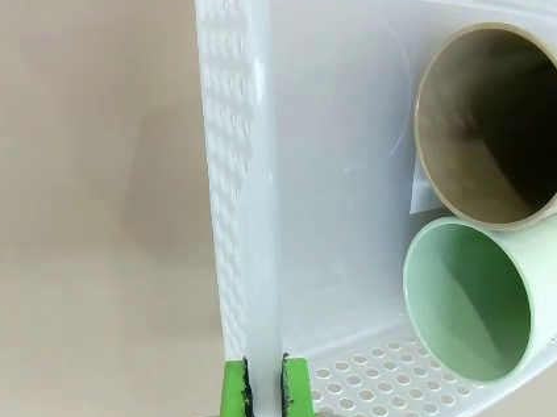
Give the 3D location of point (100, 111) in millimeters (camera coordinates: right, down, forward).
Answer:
(-83, -47, 213)

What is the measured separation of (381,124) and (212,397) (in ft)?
0.67

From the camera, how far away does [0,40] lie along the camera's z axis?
0.19 m

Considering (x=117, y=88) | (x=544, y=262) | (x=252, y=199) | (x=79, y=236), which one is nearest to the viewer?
(x=252, y=199)

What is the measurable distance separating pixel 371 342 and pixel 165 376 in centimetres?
13.0

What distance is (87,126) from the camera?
21.4 centimetres

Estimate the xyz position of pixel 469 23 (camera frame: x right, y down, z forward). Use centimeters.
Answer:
(10.0, -9.8, 22.5)

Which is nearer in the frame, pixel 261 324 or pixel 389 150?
pixel 261 324

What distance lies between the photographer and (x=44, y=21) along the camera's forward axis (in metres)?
0.19

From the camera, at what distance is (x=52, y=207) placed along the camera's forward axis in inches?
8.78

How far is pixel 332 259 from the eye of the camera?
237mm

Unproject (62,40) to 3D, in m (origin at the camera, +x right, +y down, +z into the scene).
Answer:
(-0.098, -0.079, 0.195)

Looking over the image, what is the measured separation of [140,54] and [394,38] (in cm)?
11.8

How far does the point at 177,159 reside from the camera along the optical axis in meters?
0.23

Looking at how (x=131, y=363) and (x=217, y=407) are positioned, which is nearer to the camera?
(x=131, y=363)

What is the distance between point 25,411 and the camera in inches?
10.38

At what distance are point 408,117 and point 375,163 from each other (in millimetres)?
29

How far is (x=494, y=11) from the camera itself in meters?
0.23

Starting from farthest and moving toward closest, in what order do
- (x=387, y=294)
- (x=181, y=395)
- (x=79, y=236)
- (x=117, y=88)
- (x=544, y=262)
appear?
1. (x=181, y=395)
2. (x=387, y=294)
3. (x=79, y=236)
4. (x=117, y=88)
5. (x=544, y=262)

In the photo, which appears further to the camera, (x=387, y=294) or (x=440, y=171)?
(x=387, y=294)

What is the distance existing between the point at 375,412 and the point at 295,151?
0.13 metres

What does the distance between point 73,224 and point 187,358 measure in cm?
11.0

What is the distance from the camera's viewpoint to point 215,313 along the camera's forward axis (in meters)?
0.27
